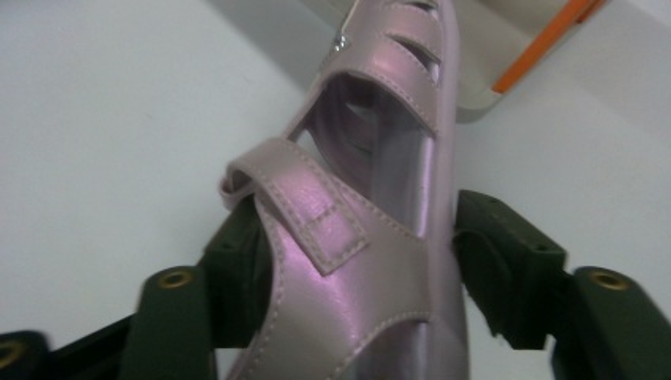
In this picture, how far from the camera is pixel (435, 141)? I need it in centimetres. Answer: ~9.7 centimetres
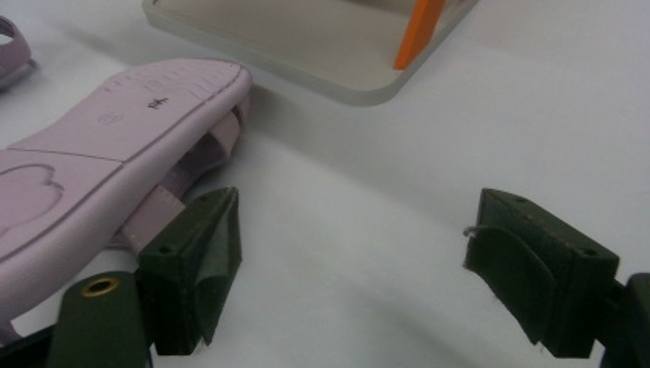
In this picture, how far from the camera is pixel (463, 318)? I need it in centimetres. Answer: ~13.6 centimetres
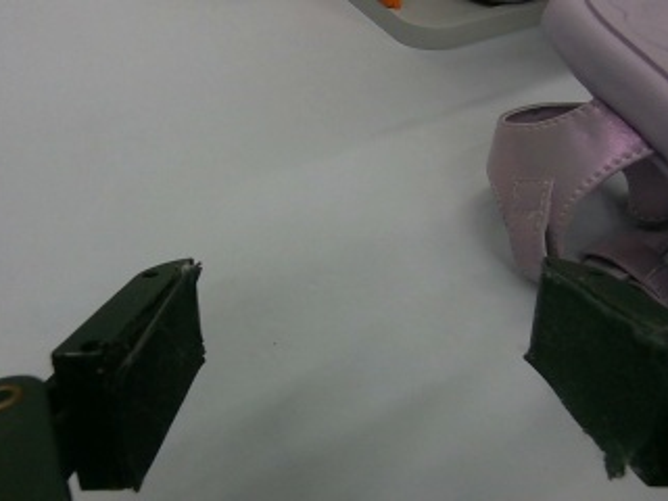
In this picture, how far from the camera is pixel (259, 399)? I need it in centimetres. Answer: ~12.3 centimetres
